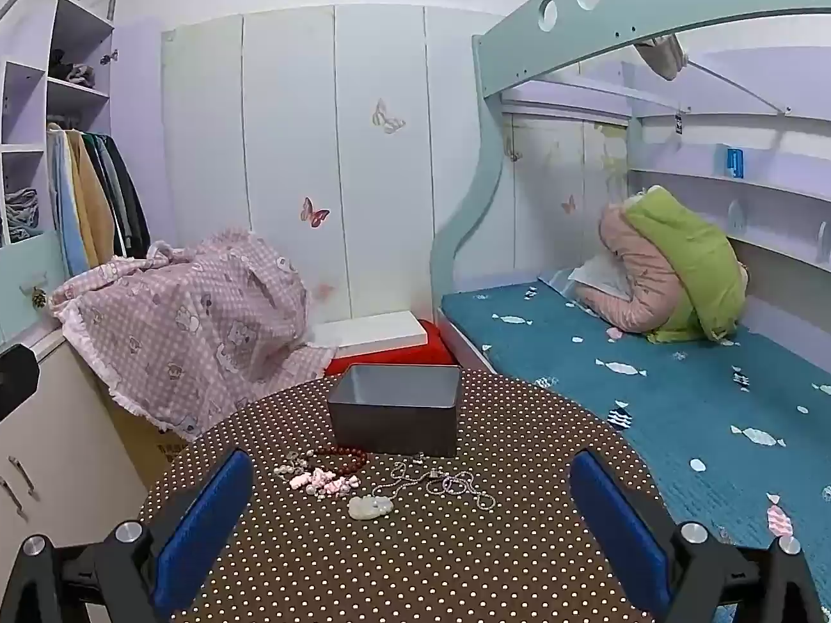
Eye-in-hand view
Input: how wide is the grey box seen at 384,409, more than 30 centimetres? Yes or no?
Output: no
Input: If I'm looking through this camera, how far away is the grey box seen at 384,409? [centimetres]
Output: Around 41.2 centimetres.
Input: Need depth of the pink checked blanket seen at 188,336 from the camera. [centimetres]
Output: 88.6 centimetres or so.
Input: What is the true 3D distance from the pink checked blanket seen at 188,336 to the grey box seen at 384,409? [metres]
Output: About 0.715 metres, straight-line.
